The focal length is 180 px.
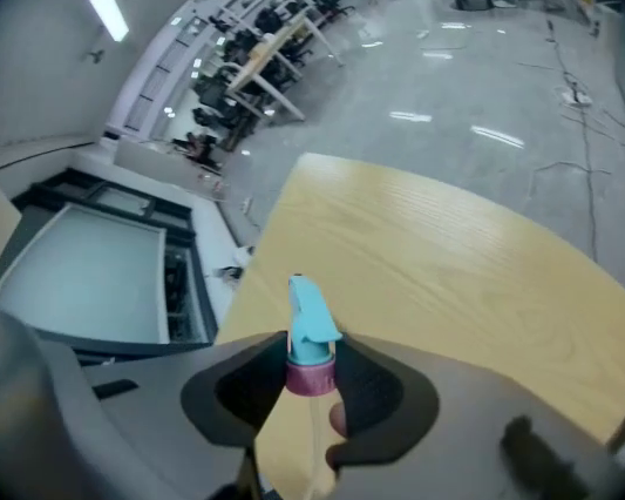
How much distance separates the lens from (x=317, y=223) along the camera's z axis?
0.889ft

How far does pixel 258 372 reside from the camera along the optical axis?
7.4cm

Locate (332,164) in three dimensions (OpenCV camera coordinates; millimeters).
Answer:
(33, -140, 273)

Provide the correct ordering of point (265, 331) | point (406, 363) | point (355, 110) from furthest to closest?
point (355, 110), point (265, 331), point (406, 363)

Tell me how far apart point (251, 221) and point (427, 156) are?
5.717 ft

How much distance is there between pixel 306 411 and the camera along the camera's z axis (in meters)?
0.209

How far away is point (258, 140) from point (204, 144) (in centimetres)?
167.6

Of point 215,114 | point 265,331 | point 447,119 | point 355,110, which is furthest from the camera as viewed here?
point 215,114

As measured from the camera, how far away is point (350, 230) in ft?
0.766

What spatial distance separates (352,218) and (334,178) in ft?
0.255

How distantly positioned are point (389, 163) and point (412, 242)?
1.056 meters

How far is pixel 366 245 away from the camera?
21.5cm

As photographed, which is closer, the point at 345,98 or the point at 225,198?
the point at 345,98

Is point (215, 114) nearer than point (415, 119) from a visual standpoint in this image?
No

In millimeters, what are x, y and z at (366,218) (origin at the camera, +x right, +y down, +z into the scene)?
(70, -40, 222)

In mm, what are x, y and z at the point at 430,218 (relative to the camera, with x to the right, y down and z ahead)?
(131, -34, 173)

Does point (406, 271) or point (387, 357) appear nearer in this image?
point (387, 357)

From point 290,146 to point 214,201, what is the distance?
1.810 metres

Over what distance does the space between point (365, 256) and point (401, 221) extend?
0.200 feet

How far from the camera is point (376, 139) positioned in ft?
3.576

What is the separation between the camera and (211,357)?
6.5 cm

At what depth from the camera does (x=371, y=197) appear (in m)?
0.222

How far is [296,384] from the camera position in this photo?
97mm
